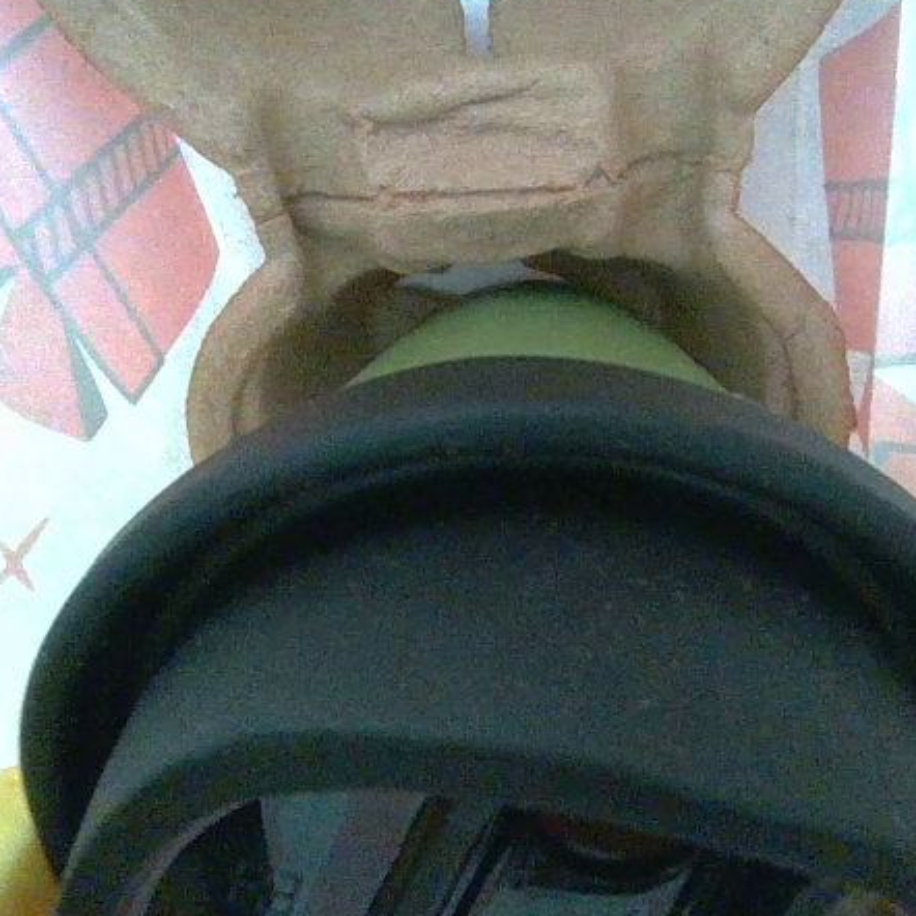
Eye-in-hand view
how far should the hand go to the side and up or down to be in front of the pulp cup carrier @ (x=463, y=148)
(Unit: millimetres) A rough figure will do.
Answer:
left by 10, up by 62
which direction should the robot hand go, and how much, to face the takeout coffee @ (x=527, y=575) straight on
(Unit: millimetres) A rough figure will do.
Answer:
left by 1, up by 37
How far is the takeout coffee @ (x=527, y=575) from me, looking through this camera, in millimetres? A rough figure will do.
Answer:
64
Would the hand remain short of the pulp cup carrier @ (x=463, y=148) following a 100 millimeters forward move along its axis? (yes/no)
Answer:
No
